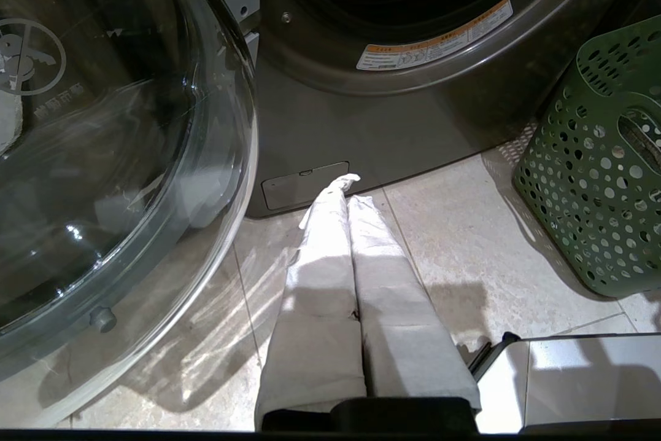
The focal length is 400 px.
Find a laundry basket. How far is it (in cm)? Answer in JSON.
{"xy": [607, 182], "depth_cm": 62.0}
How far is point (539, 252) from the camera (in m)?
0.811
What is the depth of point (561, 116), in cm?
66.2
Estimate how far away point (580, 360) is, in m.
0.473
